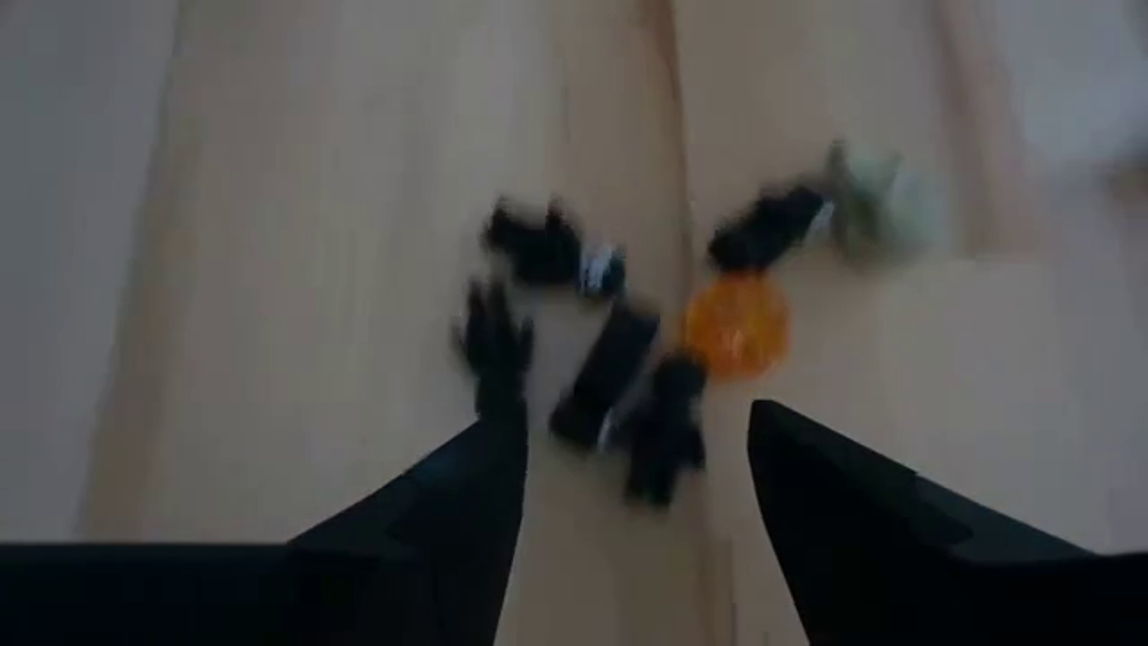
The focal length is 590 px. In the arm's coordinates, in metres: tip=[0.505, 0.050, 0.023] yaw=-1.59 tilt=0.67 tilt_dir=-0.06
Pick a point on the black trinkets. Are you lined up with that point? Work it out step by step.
Black trinkets: pixel (619, 366)
Where the gripper would land if it went straight down: (622, 438)
Offset right in the image ≈ 0.000 m
Offset up in the image ≈ 0.015 m
Image right, in the arm's axes = (cos(yaw), sin(yaw)) = (cos(-1.59), sin(-1.59)) = (-0.019, -1.000)
Image up, in the arm's axes = (-sin(yaw), cos(yaw)) = (1.000, -0.019)
Move = offset right × image right + offset up × image up = 0.000 × (-0.019, -1.000) + 0.015 × (1.000, -0.019) = (0.015, 0.000) m
Goal = tip + move = (0.505, 0.050) + (0.015, 0.000) = (0.520, 0.050) m
Distance to move = √(0.015² + 0.000²) = 0.015 m
Lined up (within 0.02 m)? 0.015 < 0.02, so yes
